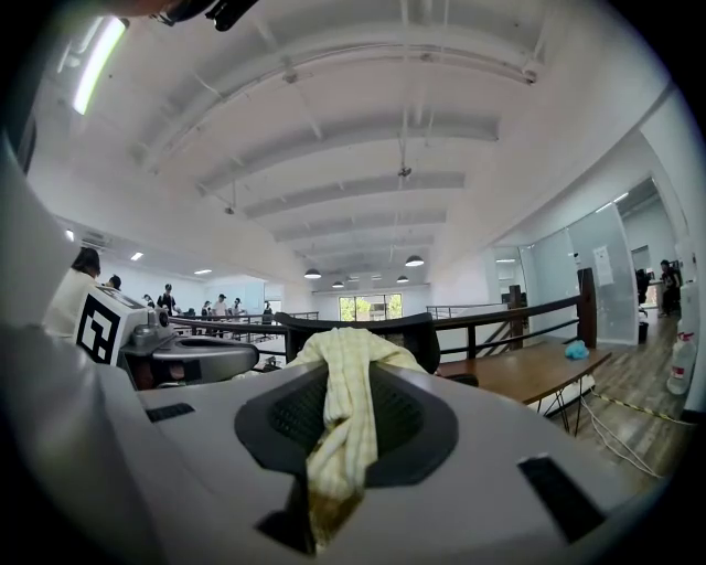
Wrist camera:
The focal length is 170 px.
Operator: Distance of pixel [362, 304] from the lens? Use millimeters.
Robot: Approximately 6663 millimeters.
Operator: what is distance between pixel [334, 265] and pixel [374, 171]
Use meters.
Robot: Approximately 4.161 meters.
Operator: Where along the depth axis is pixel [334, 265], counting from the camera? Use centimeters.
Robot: Approximately 665.3 centimeters.
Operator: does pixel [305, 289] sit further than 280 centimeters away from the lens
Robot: Yes.
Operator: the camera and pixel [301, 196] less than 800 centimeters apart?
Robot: Yes.
